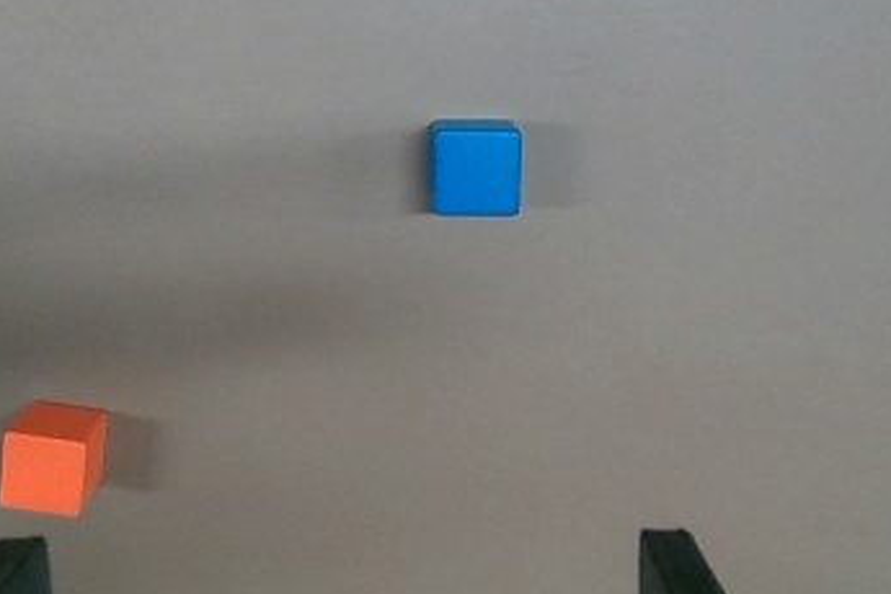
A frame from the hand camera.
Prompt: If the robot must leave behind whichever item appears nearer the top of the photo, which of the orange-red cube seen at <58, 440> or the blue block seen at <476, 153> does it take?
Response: The orange-red cube.

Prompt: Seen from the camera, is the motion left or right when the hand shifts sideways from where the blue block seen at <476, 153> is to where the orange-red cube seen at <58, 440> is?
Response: Left.

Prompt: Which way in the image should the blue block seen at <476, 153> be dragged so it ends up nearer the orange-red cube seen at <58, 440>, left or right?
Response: Left.

